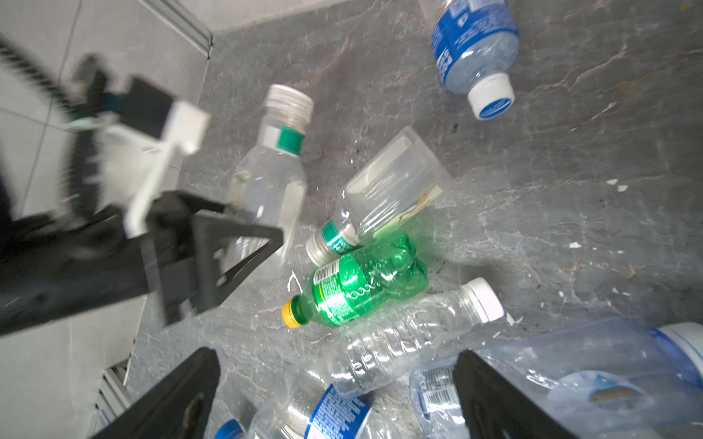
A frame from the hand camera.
**Placing cropped thumbnails of the bottle at <404, 179> and the yellow cap at <286, 311> side by side in their original left-to-right order, which would be at the left end, the yellow cap at <286, 311> or the bottle at <404, 179>?**
the yellow cap

**If the gripper moved left, as seen from its wrist camera, would that carry it toward the yellow cap at <286, 311>?**
yes

